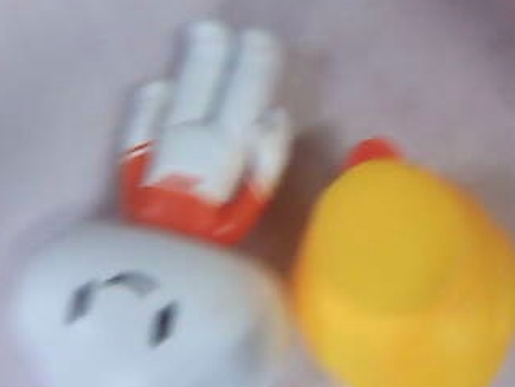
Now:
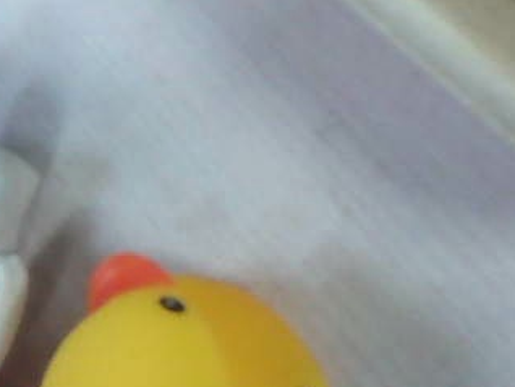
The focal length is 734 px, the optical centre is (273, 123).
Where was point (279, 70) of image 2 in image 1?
out of view
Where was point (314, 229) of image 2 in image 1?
[489, 113]
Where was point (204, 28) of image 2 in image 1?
out of view
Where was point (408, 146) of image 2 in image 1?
out of view
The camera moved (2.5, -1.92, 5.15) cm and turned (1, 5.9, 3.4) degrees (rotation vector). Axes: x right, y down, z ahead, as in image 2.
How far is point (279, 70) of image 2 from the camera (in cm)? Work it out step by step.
Same point in image 1: out of view, so can't triangulate
Depth by eye ~ 12.8 cm
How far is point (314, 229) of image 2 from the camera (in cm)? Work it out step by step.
Same point in image 1: (489, 113)
Lens distortion: small
Without the rotation = (489, 113) rotated by (-1, -5.9, -3.4) degrees = (408, 116)
Disparity in y = 116 - 229 = -113 px
Pixels from centre = 116 - 123 = -7 px
Depth = (focal length * move down - pixels from centre * move ahead) / disparity = (734 * (-1.92) - (-7) * 5.15) / (-113) = (-1409.28 - (-36.05)) / (-113) = -1373.23 / (-113) = 12.2 cm
